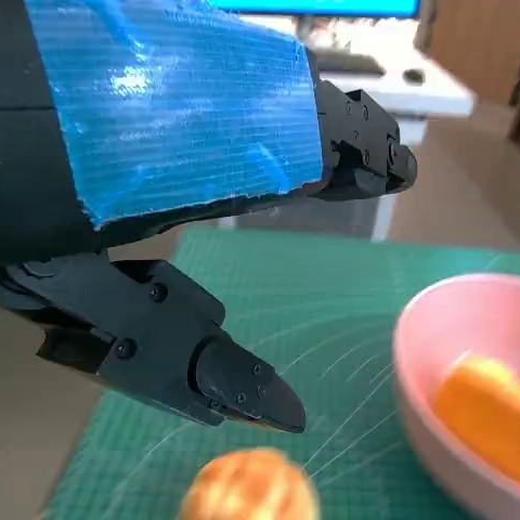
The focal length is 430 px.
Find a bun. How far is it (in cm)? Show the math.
Pixel: (248, 489)
Edge pixels: (191, 483), (311, 483)
Size in pixels = 311 - 191 = 120 px
Real size ~ 6.9 cm
Depth = focal length * real size / size in pixels = 430 * 6.9 / 120 = 24.7 cm
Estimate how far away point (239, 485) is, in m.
0.234
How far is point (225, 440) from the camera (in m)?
0.307
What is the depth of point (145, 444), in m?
0.297
